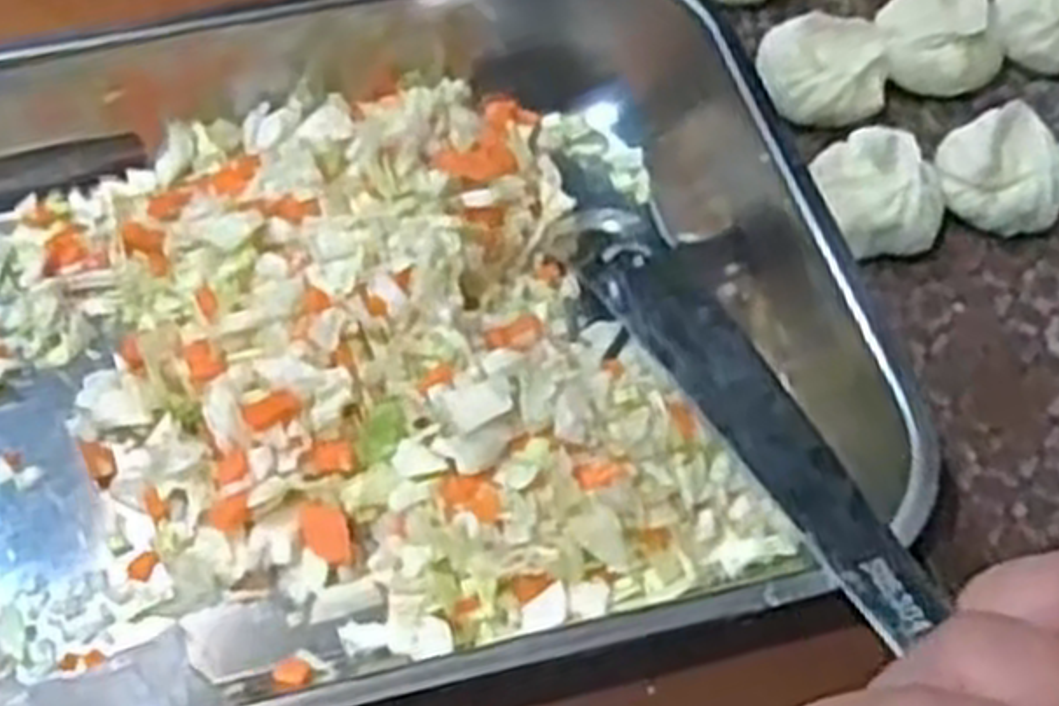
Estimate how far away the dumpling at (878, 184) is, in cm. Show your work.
Opposite edges: (852, 131), (917, 257)
Actual size ≈ 3.6 cm
Apparent size = sqrt((917 - 852)^2 + (257 - 131)^2) = 142 px
Focal length ≈ 1390 px
Distance from the camera = focal length * actual size / apparent size = 1390 * 3.6 / 142 = 35.2 cm
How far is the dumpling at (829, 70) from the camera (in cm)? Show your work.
Opposite edges: (756, 69), (887, 69)
Actual size ≈ 3.6 cm
Apparent size = 887 - 756 = 131 px
Distance from the camera = focal length * actual size / apparent size = 1390 * 3.6 / 131 = 38.2 cm
